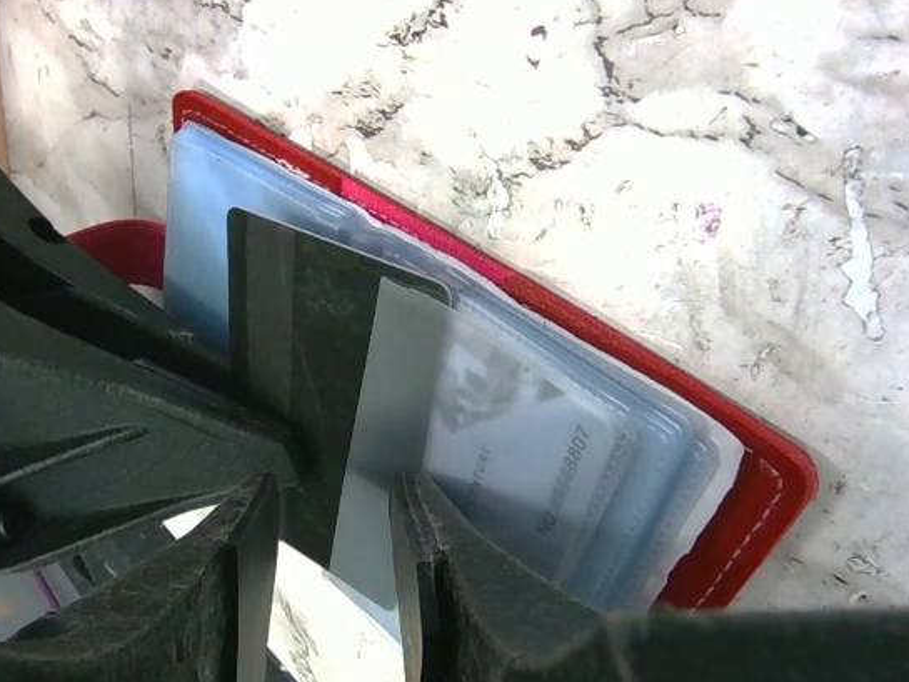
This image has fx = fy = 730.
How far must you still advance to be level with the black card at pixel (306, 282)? Roughly 3.0 centimetres ahead of the tips.
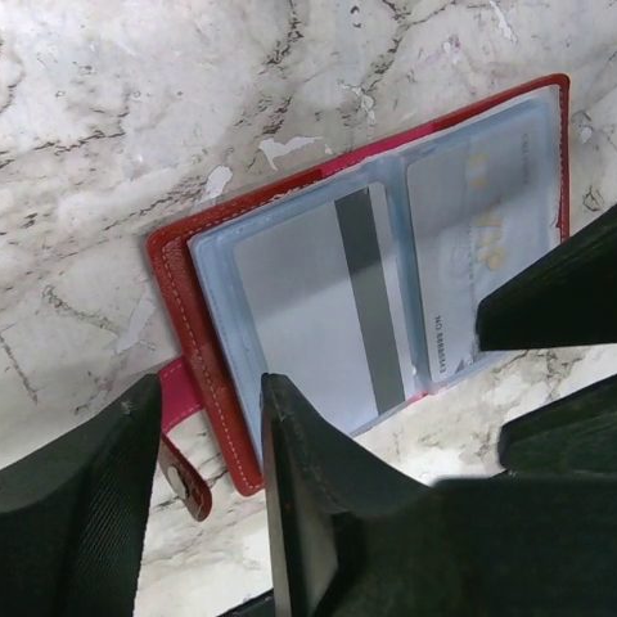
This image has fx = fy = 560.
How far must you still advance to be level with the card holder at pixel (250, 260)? Roughly 3.7 centimetres ahead of the tips.
